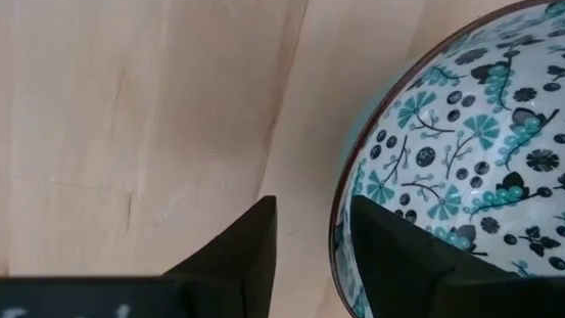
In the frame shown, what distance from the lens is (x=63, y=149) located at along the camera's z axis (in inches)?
4.71

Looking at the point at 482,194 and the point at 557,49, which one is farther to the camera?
the point at 482,194

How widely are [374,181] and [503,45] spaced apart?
2.57 inches

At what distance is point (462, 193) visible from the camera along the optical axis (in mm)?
149

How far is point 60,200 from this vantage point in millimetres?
125

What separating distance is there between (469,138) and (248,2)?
0.348 feet

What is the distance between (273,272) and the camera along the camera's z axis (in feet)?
0.319

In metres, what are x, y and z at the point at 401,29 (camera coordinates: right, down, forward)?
(0.047, -0.052, 0.131)

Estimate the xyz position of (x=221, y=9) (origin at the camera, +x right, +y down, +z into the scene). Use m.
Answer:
(-0.021, -0.052, 0.115)

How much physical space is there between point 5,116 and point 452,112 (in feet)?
0.541

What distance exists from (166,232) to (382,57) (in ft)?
0.376

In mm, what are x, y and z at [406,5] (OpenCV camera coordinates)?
(49, -60, 128)

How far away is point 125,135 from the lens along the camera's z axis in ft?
0.402

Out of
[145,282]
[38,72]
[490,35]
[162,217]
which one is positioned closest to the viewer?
[145,282]

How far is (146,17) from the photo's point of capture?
0.111 m

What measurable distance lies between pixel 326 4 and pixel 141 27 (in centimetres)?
6.6

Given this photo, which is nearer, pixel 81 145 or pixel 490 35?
pixel 490 35

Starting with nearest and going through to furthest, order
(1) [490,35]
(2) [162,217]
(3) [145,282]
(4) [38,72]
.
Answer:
(3) [145,282] → (1) [490,35] → (4) [38,72] → (2) [162,217]

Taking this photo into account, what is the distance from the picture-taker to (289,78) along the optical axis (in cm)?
12.8

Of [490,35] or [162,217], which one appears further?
[162,217]

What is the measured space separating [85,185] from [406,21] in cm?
14.0

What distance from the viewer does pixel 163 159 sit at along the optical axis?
12.8cm

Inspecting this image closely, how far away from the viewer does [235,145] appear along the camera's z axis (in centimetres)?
13.3
